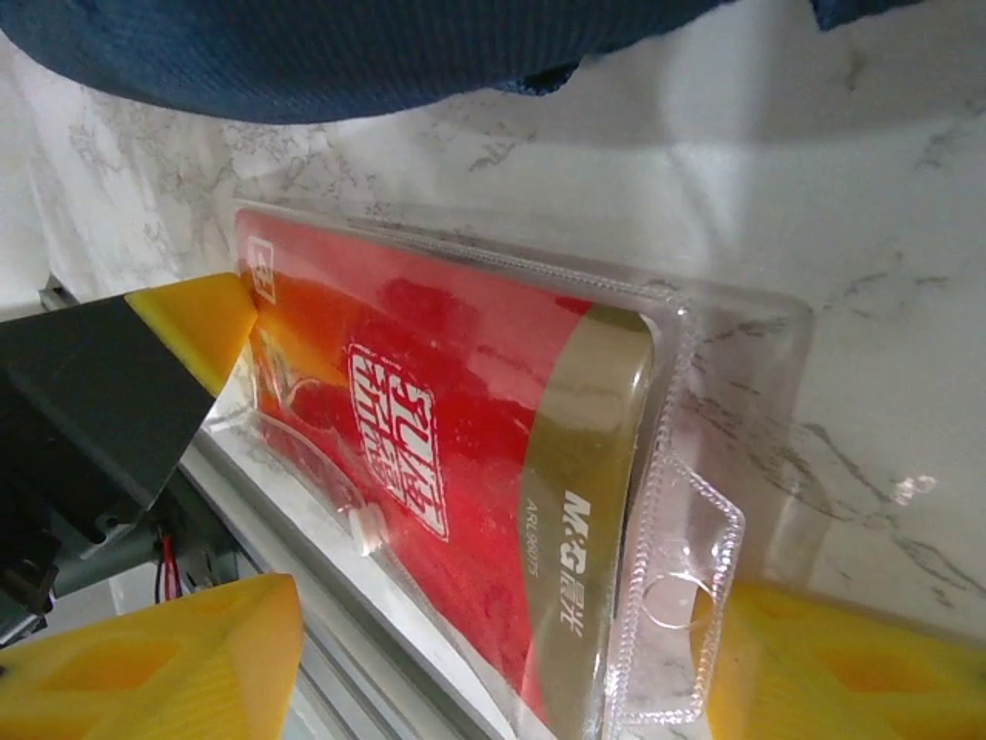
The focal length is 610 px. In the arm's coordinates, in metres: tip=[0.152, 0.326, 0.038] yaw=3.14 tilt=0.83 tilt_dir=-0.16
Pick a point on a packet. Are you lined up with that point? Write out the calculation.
Packet: at (461, 464)
Going straight down, the gripper lands at: (553, 574)
Gap right in the image ≈ -0.024 m
Gap up in the image ≈ 0.012 m
Image right, in the arm's axes = (cos(yaw), sin(yaw)) = (cos(3.14), sin(3.14)) = (-1.000, 0.002)
Image up, in the arm's axes = (-sin(yaw), cos(yaw)) = (-0.002, -1.000)
Move = gap right * image right + gap up * image up = -0.024 * (-1.000, 0.002) + 0.012 * (-0.002, -1.000) = (0.024, -0.012) m
New position = tip + move = (0.152, 0.326) + (0.024, -0.012) = (0.176, 0.314) m
Distance to move = sqrt(0.024^2 + (-0.012)^2) = 0.027 m
Lined up (within 0.02 m)? 0.027 >= 0.02, so no
